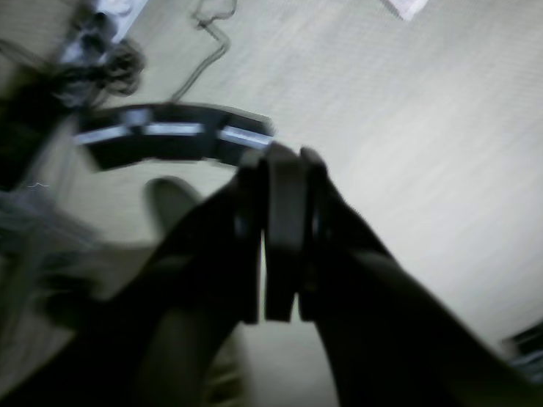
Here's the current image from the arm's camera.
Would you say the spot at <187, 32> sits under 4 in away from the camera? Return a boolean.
false

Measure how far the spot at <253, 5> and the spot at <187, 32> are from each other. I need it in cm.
4.7 cm

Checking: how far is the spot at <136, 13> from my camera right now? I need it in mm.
252 mm

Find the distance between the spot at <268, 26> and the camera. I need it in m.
0.262 m

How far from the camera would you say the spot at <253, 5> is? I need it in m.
0.254 m

